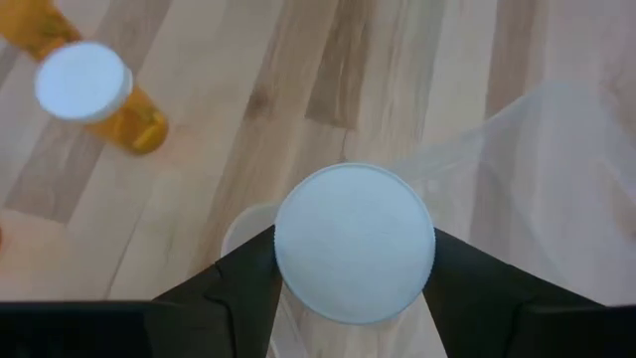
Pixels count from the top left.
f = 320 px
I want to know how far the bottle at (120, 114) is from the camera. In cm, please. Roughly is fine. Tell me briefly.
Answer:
Estimated at 18 cm.
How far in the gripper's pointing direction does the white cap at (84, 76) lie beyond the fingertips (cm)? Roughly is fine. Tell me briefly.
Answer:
8 cm or so.
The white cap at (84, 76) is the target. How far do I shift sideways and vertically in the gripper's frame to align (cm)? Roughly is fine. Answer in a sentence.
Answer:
It's 13 cm to the left and 5 cm up in the gripper's frame.
